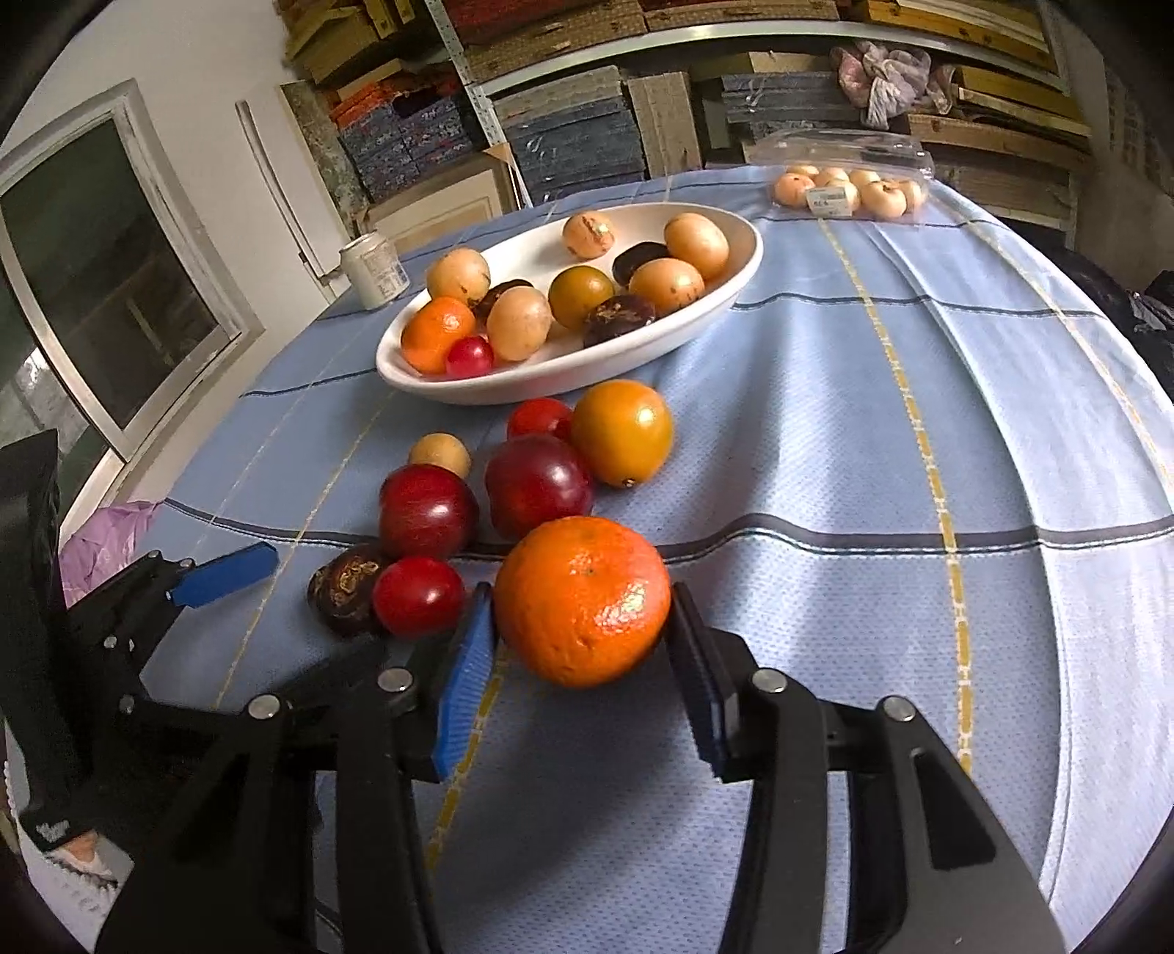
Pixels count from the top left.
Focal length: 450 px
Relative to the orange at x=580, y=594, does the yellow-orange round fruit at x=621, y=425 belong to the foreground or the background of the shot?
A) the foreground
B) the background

B

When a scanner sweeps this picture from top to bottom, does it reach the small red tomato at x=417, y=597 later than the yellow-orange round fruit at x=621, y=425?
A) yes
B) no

A

